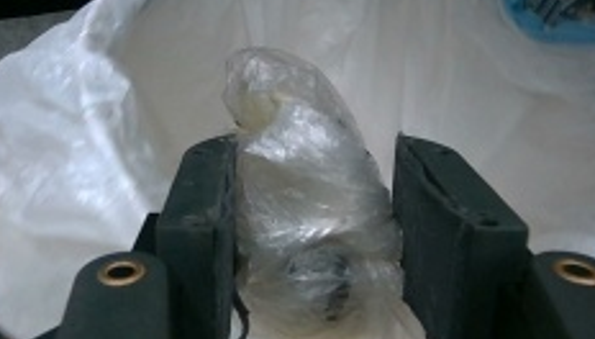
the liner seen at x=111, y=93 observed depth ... 17 cm
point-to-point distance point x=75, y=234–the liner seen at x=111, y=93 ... 4 cm
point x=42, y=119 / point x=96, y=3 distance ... 5 cm
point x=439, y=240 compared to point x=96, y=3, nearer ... point x=439, y=240
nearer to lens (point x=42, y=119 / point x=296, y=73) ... point x=296, y=73
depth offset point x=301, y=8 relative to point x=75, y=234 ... 12 cm
